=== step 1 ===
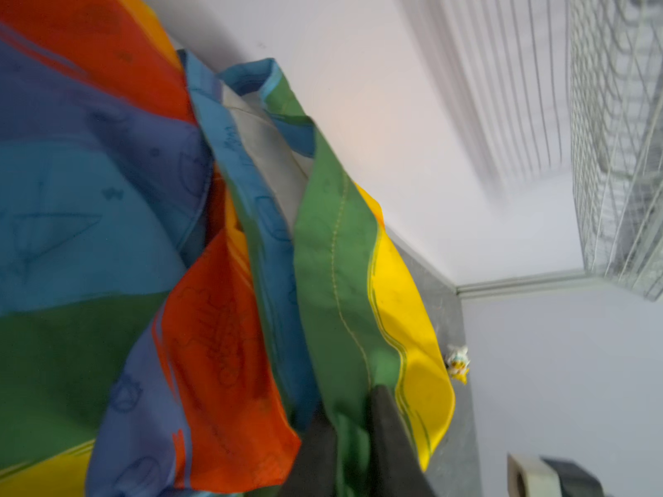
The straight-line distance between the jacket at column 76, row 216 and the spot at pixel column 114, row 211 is one centimetre.
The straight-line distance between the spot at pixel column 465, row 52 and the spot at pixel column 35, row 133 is thirty-one centimetres.
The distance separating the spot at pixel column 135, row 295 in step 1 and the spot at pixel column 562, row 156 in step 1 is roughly forty-eight centimetres.
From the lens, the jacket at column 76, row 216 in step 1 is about eleven centimetres away.
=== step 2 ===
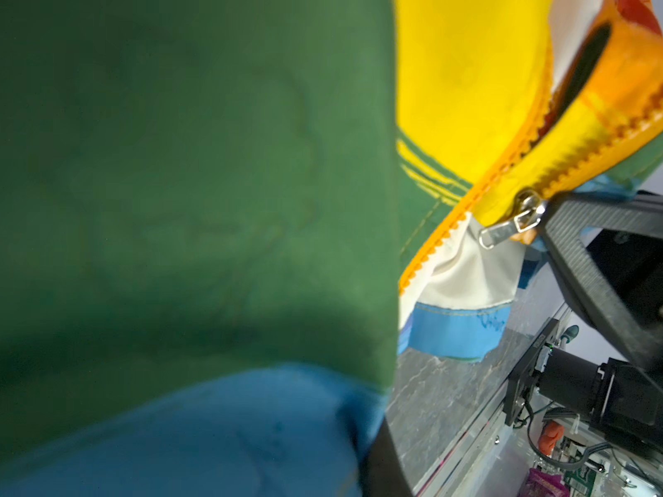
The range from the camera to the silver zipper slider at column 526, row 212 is eleven centimetres.
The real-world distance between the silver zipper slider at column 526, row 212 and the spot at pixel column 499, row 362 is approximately twenty centimetres.
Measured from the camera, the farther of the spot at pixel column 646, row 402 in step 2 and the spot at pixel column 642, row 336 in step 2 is the spot at pixel column 646, row 402 in step 2.
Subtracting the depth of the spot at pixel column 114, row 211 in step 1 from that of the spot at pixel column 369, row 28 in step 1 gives thirteen centimetres.
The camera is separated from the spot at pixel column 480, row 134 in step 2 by seven centimetres.
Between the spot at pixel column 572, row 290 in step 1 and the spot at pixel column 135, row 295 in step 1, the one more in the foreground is the spot at pixel column 135, row 295 in step 1.
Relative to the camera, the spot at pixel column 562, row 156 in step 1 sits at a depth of thirty-six centimetres.
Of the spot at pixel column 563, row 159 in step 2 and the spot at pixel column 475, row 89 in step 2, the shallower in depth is the spot at pixel column 475, row 89 in step 2.
